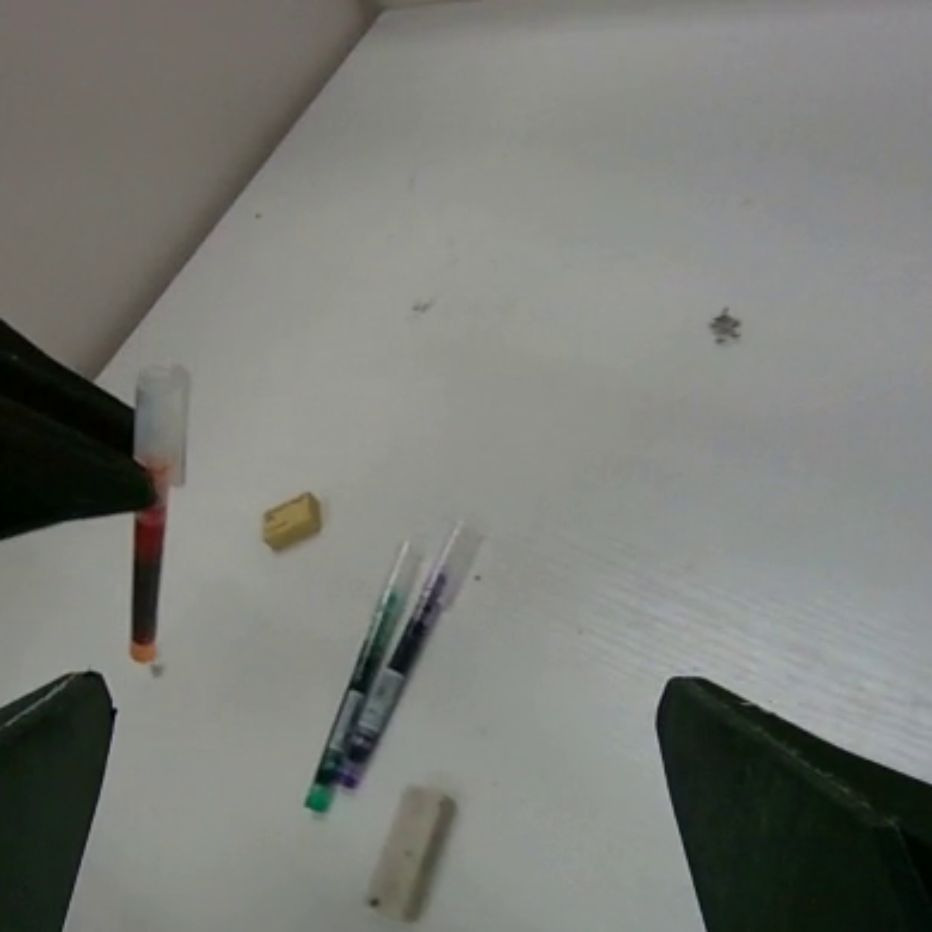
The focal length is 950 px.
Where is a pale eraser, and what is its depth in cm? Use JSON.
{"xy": [405, 868], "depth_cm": 38.6}
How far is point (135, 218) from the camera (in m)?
0.764
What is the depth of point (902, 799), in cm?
9.1
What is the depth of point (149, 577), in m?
0.297
